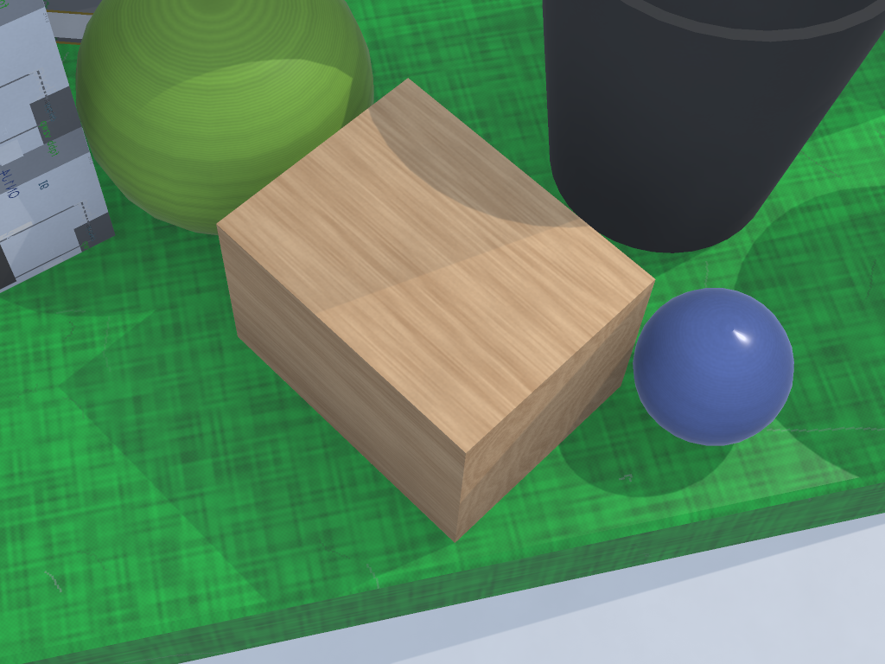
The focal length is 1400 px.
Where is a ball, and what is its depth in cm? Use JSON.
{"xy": [713, 367], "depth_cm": 33.4}
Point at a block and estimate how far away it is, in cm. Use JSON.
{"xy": [432, 303], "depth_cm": 31.9}
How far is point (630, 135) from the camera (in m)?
0.342
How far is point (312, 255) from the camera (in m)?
0.324
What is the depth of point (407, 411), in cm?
31.2
